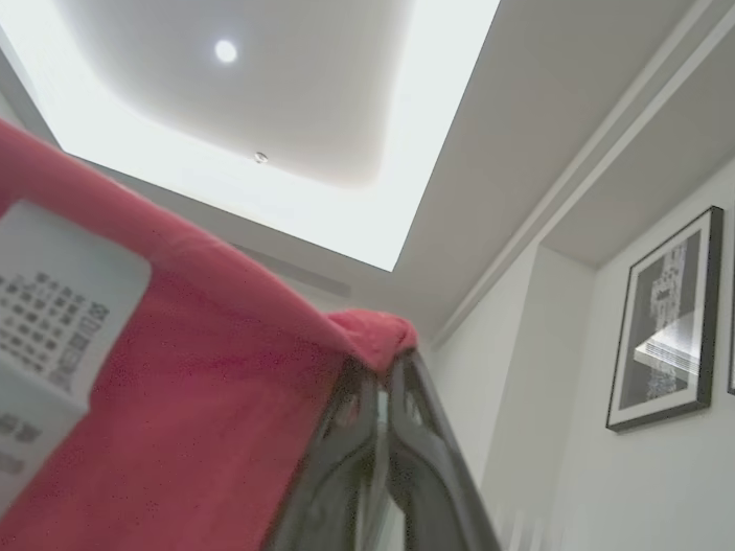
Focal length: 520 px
When the spot at pixel (x=556, y=190) and the spot at pixel (x=564, y=35) are compared by camera distance, the farther is the spot at pixel (x=556, y=190).
The spot at pixel (x=426, y=113) appears at a camera distance of 2.37 meters.
The depth of the spot at pixel (x=705, y=60) is 1.34 meters.
